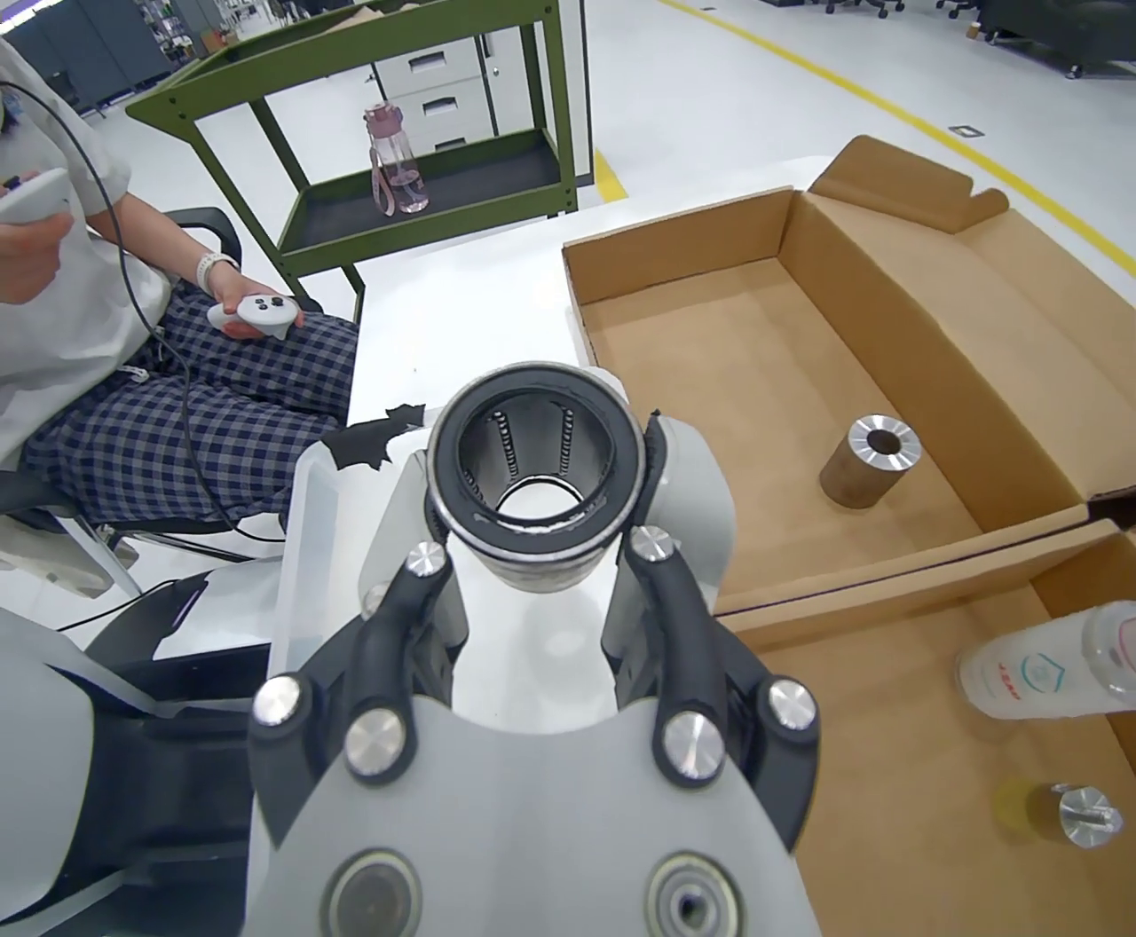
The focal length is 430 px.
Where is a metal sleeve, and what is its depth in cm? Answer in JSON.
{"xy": [532, 560], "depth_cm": 9.8}
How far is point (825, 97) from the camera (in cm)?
197.0
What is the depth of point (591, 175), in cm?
179.2
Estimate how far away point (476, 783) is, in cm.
5.4
